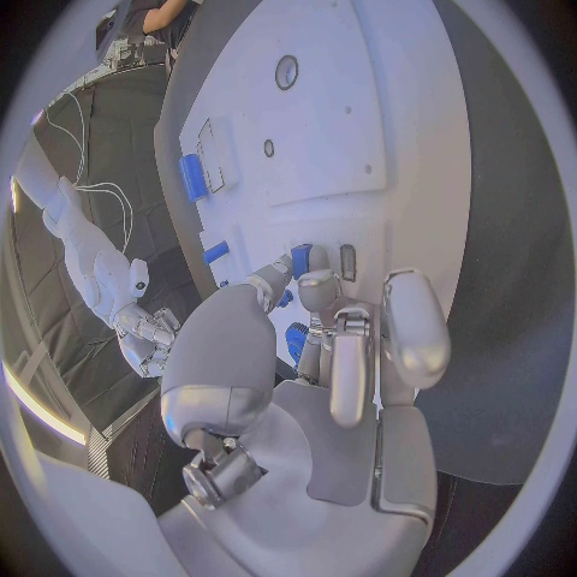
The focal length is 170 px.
Input: Which is farther out, pixel <376, 225> or pixel <290, 164>?
Output: Pixel <290, 164>.
Input: Estimate how far from the lens pixel <180, 136> is.
Output: 21.5 cm.
Input: Which lies at a shorter distance from the camera: pixel <424, 244> or pixel <356, 274>?
Output: Pixel <424, 244>.
